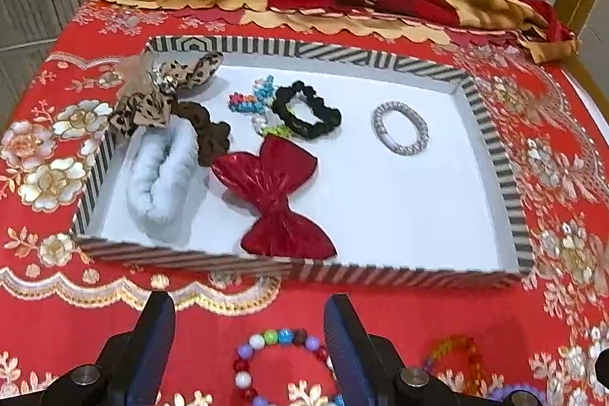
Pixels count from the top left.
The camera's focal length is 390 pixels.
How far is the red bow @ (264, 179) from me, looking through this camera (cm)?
27.5 cm.

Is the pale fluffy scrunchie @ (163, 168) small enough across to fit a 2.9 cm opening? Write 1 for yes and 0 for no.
0

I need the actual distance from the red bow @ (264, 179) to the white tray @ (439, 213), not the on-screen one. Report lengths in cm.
It comes to 14.7 cm.

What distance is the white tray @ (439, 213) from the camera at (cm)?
The camera is 28.9 cm from the white tray @ (439, 213).

